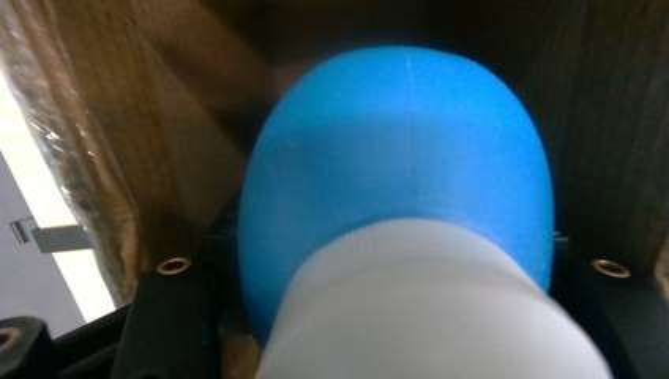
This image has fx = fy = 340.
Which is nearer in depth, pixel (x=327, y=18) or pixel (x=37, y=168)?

Of pixel (x=327, y=18) and pixel (x=37, y=168), nearest the camera position is pixel (x=327, y=18).

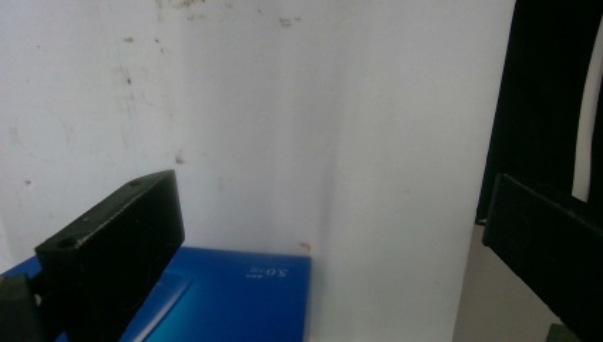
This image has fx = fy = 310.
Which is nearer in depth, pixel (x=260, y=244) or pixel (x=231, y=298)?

Of pixel (x=260, y=244) and pixel (x=231, y=298), nearest the camera position is pixel (x=231, y=298).

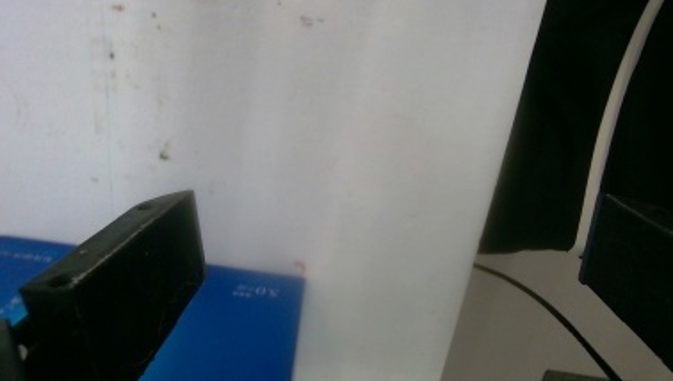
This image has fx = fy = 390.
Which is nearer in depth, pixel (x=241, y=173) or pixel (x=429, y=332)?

Of pixel (x=241, y=173) and pixel (x=429, y=332), nearest the camera position is pixel (x=241, y=173).

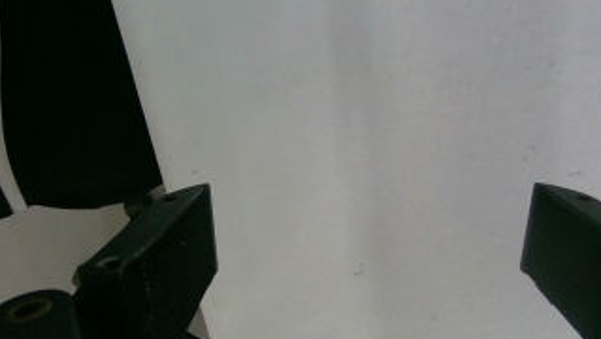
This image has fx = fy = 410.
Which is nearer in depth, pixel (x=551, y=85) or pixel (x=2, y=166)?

Of pixel (x=551, y=85) and pixel (x=2, y=166), nearest the camera position is pixel (x=551, y=85).

